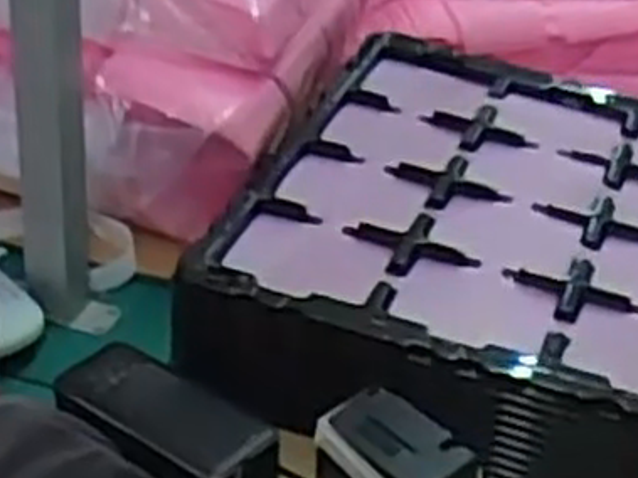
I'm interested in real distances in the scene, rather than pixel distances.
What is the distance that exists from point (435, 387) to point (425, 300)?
6.7 centimetres

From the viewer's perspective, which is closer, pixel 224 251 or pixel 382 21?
pixel 224 251

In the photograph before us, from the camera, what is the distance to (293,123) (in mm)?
898

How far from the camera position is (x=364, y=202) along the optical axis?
79.4cm

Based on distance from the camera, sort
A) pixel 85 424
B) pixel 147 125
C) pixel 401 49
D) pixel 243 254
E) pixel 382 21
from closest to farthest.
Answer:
pixel 85 424
pixel 243 254
pixel 147 125
pixel 401 49
pixel 382 21

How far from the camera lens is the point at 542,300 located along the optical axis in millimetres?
726

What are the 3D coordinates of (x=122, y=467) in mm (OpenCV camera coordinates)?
(-99, 116, 632)

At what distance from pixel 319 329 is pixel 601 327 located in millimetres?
164

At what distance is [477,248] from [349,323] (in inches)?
4.58

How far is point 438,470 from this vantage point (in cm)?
61.4

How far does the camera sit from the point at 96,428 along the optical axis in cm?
65.5

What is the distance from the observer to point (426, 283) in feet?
2.377

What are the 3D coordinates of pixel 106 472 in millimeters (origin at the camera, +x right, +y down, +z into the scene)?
(-106, 117, 629)

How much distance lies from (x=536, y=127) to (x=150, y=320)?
31.1cm

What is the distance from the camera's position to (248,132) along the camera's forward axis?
81.4 centimetres

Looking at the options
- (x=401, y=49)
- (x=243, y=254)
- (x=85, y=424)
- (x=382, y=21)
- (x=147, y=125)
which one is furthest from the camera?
(x=382, y=21)

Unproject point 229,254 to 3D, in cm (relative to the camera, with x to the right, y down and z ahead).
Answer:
(-5.2, 0.9, 73.2)

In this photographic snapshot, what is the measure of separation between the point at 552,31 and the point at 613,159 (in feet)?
0.930

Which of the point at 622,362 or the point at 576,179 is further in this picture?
the point at 576,179

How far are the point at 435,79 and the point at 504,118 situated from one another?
0.070m

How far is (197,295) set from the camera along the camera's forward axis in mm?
699

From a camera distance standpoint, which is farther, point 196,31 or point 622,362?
point 196,31

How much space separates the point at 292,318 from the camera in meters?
0.695
